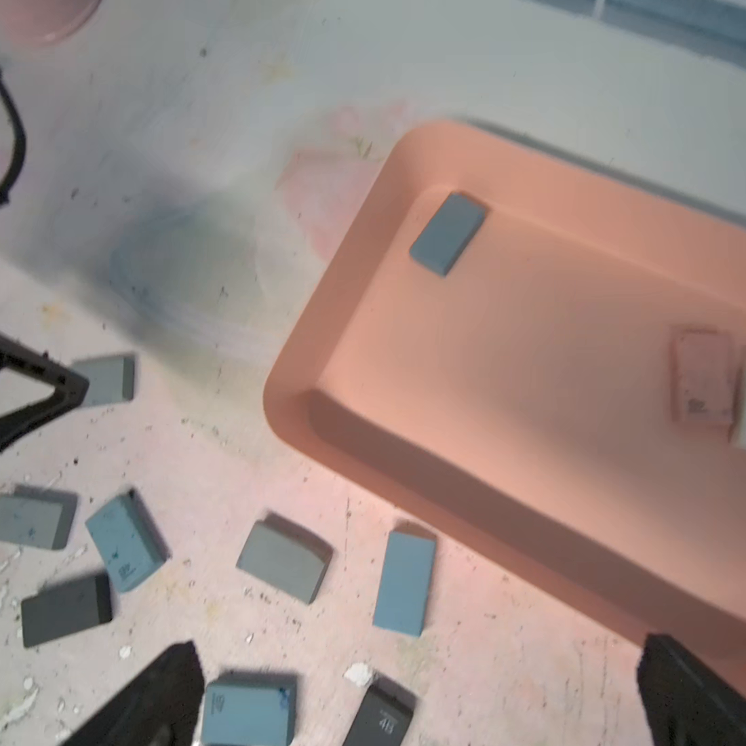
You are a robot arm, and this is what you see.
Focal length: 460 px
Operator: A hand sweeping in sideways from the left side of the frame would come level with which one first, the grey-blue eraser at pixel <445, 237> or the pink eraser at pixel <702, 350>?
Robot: The grey-blue eraser
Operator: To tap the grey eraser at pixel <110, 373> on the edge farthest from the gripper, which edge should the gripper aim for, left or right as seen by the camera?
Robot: Left
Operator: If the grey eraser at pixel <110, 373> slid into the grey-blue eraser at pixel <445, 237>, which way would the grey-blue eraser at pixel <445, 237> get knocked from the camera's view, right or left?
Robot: Right
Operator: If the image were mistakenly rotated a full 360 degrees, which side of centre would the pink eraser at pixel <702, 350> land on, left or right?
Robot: Right
